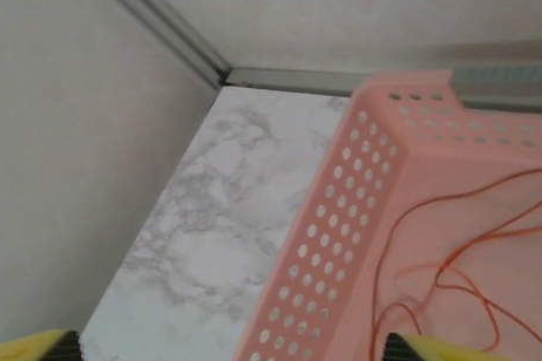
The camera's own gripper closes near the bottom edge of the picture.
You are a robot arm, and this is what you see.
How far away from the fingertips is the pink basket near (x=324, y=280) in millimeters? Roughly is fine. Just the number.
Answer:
238
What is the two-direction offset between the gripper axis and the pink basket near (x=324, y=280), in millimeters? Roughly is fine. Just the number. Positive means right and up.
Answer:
[63, -131]
